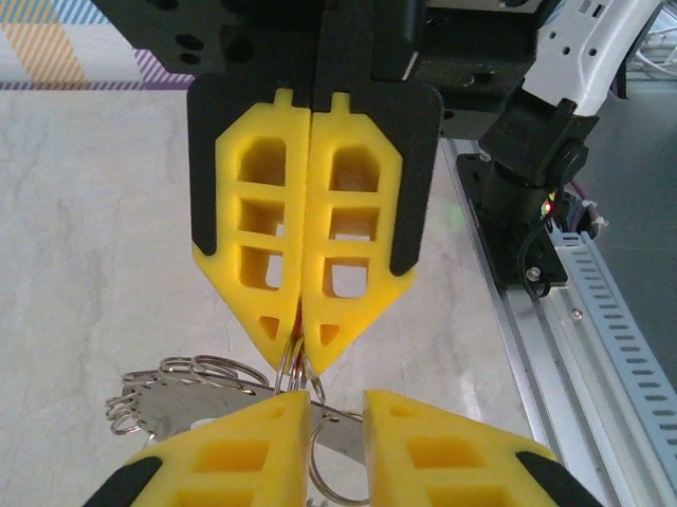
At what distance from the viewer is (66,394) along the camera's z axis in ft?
1.088

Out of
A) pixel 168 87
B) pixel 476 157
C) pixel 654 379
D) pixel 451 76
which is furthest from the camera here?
pixel 168 87

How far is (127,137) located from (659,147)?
70.3 centimetres

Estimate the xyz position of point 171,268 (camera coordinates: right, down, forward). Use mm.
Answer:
(-160, 14, 412)

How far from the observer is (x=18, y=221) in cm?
45.0

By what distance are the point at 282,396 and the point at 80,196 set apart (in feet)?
1.606

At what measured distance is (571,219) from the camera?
1.520ft

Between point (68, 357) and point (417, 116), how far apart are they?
0.381 m

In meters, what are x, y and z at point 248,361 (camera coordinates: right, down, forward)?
(-0.072, 0.091, 0.352)

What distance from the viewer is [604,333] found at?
1.226 feet

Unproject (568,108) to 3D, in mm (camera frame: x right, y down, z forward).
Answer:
(185, -115, 322)

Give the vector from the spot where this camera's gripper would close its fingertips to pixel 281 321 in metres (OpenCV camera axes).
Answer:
(-0.012, -0.020, 0.002)

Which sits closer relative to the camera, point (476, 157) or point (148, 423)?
point (148, 423)

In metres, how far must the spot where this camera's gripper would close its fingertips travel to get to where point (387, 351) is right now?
0.276

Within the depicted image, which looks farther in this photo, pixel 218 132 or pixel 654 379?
pixel 654 379

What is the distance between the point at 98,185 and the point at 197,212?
1.552 ft

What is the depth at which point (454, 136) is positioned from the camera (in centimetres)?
13.9

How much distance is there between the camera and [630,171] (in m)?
0.510

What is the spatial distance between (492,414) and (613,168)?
0.376m

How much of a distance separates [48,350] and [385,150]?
0.388 metres

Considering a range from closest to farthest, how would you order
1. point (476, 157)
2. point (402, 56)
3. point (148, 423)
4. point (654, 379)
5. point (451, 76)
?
point (402, 56) → point (451, 76) → point (148, 423) → point (654, 379) → point (476, 157)

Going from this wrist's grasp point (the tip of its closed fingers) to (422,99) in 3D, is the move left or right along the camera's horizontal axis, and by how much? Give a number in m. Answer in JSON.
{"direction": "right", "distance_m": 0.017}

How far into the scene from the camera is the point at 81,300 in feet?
1.270

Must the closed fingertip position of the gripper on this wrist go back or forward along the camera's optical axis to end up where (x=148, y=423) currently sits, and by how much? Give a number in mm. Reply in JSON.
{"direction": "forward", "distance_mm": 57}

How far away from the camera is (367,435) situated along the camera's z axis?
3.29 inches

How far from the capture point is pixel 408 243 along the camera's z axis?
8.8cm

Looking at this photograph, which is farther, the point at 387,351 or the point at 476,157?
the point at 476,157
